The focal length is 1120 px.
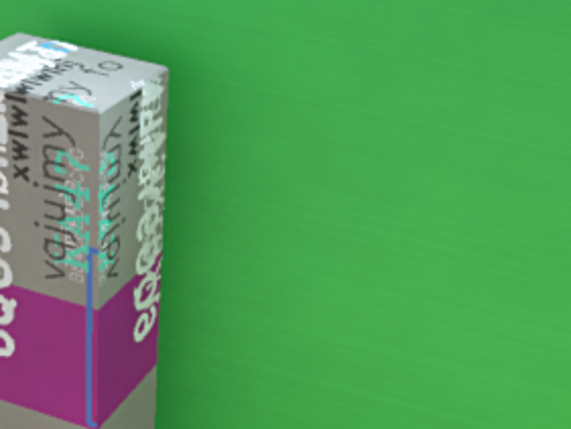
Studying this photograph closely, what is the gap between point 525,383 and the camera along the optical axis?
33.0cm

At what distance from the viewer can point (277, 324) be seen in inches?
13.75

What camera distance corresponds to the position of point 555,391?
12.91 inches

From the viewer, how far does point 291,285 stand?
34.2 centimetres

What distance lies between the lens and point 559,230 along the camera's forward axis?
0.306 meters
